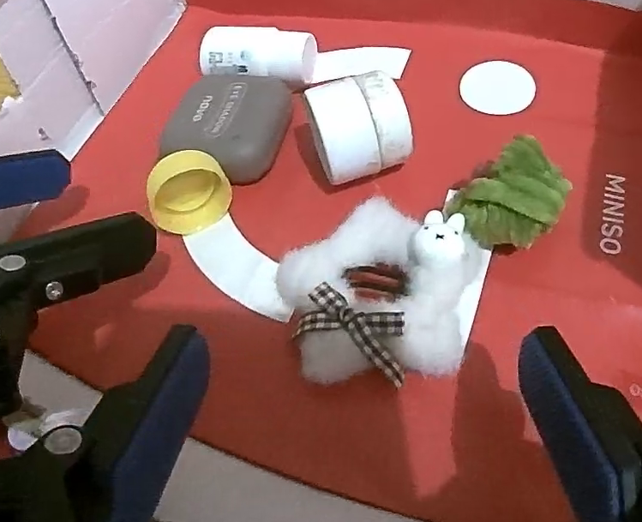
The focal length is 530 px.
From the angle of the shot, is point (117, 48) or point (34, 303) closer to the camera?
point (34, 303)

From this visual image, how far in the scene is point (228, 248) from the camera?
189 millimetres

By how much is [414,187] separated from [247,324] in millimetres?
77

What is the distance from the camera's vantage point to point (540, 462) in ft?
0.422

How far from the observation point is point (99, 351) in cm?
17.4

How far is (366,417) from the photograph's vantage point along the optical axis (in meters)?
0.148

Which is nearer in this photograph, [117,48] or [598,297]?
[598,297]

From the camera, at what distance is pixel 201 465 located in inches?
5.33

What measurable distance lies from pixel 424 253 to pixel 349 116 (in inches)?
2.06

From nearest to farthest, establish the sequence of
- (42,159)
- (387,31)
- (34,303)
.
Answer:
1. (34,303)
2. (42,159)
3. (387,31)

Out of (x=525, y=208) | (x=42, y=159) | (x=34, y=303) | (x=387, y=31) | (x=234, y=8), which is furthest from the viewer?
(x=234, y=8)

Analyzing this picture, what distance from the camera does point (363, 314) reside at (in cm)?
14.9

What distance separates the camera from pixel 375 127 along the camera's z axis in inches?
6.66

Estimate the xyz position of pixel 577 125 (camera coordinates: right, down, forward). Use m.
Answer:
(0.101, -0.052, 0.186)

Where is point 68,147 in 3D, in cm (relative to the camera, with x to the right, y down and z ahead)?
(-12.4, -5.2, 23.3)

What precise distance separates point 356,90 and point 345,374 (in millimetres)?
92

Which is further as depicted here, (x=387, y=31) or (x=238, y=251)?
(x=387, y=31)

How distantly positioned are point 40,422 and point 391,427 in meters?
0.098

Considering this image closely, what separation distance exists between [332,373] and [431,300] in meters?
0.035

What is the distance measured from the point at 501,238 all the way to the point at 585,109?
8.0 cm

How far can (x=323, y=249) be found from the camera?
0.168 metres

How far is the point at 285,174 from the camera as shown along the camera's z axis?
0.203 m

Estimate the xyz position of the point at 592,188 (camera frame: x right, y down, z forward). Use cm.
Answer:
(9.7, -2.4, 17.1)
